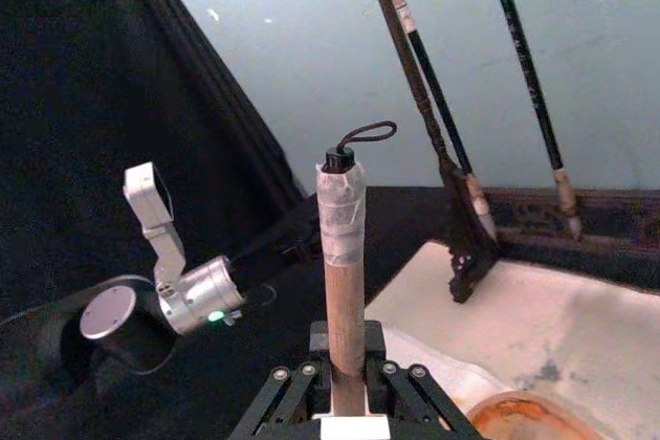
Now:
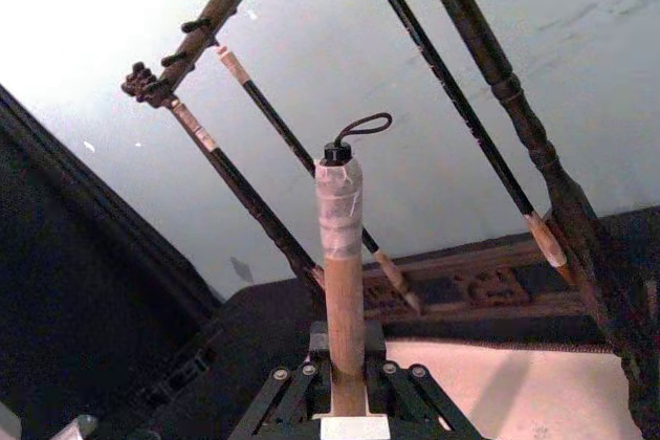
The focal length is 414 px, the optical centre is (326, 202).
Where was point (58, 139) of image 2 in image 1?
[182, 1]
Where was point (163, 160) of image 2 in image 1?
[290, 43]
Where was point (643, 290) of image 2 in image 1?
out of view
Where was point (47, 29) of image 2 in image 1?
out of view
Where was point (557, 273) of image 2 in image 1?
out of view
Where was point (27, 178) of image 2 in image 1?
[152, 37]
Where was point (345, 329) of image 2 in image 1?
moved
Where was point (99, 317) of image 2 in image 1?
[197, 183]
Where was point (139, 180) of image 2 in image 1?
[257, 60]
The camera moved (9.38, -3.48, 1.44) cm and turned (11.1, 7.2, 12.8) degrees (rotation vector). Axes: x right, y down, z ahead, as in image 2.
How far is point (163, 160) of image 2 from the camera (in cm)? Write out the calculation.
Same point in image 1: (290, 43)
Lens distortion: small
Without the rotation = (290, 43) rotated by (-11.1, -7.2, -12.8) degrees = (215, 144)
Disparity in x = 215 - 163 = 52 px
Pixels from centre = 215 - 326 = -111 px
Depth = (focal length × move right - pixels from centre × move ahead) / disparity = (414 × 9.38 - (-111) × 1.44) / 52 = (3883.32 - (-159.84)) / 52 = 4043.16 / 52 = 77.8 cm
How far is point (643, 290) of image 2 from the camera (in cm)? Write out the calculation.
Same point in image 1: out of view, so can't triangulate
Depth by eye ≈ 26.4 cm
